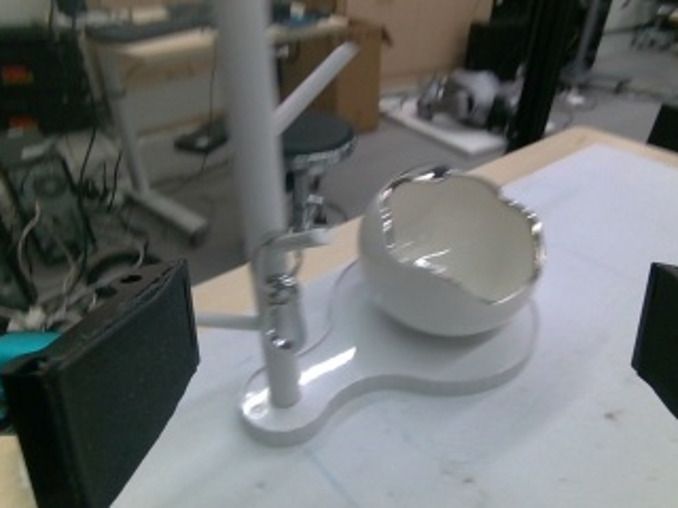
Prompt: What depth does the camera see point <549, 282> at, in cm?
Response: About 41.7 cm.

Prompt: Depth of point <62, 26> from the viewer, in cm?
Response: About 140.4 cm.

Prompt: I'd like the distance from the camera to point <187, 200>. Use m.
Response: About 1.877 m.

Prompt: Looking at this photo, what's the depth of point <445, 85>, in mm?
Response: About 2560 mm.

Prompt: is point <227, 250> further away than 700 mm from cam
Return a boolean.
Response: True

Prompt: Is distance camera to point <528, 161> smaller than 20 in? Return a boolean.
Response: False

